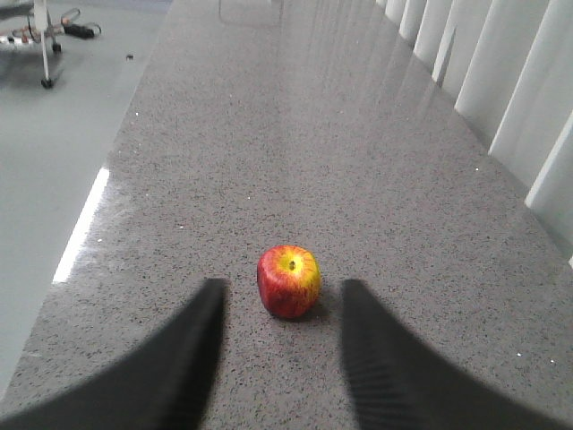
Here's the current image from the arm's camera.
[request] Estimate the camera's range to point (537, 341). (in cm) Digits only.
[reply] 50.4
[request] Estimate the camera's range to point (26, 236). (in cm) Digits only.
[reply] 164.5
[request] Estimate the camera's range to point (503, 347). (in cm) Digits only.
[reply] 49.3
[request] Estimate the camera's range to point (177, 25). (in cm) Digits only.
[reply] 115.1
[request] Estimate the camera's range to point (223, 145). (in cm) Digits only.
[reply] 73.9
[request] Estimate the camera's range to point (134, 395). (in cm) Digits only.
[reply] 7.0
